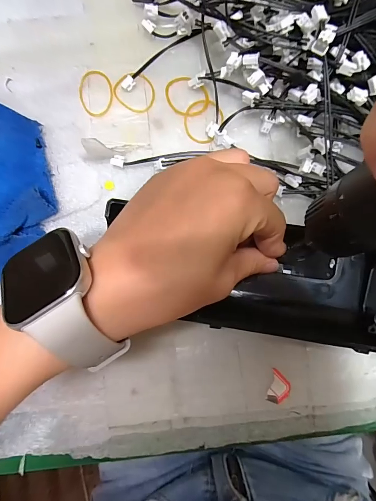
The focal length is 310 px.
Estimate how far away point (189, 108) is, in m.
0.221
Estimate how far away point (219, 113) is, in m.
0.221
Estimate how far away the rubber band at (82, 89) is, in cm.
22.8
